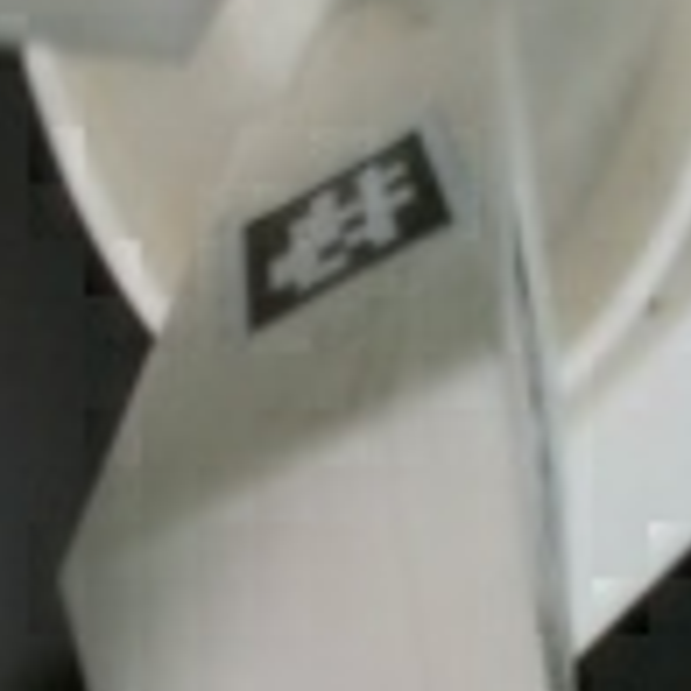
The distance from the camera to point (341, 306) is 97 mm.
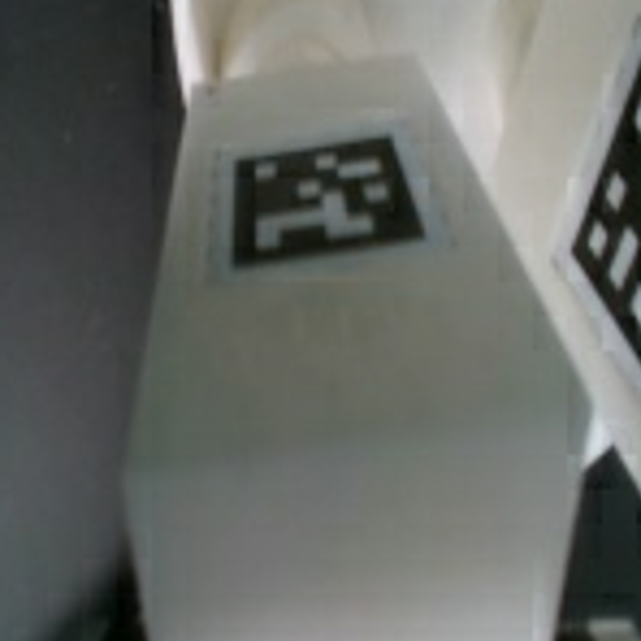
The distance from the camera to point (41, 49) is 147 mm.
